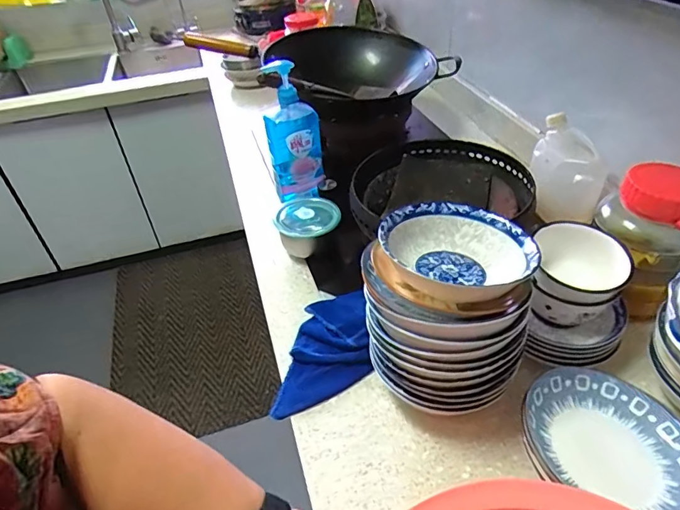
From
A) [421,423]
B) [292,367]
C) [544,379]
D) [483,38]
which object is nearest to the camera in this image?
[544,379]

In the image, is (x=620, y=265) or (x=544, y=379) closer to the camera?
(x=544, y=379)

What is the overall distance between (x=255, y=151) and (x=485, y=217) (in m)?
1.09

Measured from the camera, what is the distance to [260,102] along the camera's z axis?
1.39 metres

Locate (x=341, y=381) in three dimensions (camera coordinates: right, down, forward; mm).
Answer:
(2, 170, 629)

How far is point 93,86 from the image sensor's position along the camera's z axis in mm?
1447

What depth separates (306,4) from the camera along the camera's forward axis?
157.1 centimetres

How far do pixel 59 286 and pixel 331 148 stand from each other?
1419 mm

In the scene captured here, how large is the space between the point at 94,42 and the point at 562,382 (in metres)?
1.91

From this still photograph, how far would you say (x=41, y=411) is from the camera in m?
0.27

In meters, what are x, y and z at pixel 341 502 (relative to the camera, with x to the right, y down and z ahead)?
(0.001, 0.275, 0.520)

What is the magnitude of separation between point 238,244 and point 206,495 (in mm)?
1661

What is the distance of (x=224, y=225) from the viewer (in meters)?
2.02

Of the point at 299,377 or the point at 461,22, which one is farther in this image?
the point at 461,22

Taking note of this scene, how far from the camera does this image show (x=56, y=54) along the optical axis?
1572 millimetres

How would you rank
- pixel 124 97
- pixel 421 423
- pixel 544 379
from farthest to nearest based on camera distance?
1. pixel 124 97
2. pixel 421 423
3. pixel 544 379

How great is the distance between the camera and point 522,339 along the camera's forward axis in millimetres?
504

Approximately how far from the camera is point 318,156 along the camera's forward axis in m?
0.90

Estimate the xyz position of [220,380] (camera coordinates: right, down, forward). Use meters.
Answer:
(-0.394, 0.415, 1.548)

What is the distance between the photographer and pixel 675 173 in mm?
619

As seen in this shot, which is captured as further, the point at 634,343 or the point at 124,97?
the point at 124,97

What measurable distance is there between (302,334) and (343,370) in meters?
0.09

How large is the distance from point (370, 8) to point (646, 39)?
0.87m
